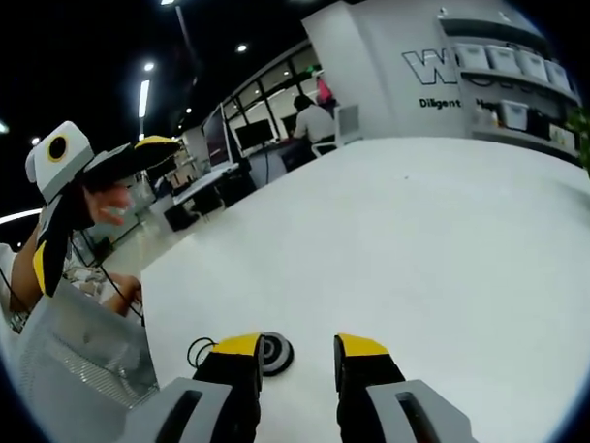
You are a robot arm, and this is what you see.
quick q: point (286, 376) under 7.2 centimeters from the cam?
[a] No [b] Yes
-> a
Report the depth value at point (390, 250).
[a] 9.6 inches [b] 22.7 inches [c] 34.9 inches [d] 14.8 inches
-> a
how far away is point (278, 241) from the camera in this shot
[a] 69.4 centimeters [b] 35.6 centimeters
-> b
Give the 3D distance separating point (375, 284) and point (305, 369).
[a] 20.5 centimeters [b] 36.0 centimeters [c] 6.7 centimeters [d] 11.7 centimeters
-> d
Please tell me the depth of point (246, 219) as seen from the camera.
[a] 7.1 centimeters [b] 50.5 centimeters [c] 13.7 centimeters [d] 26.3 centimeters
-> b
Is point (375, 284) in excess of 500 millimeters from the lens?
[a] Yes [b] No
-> b
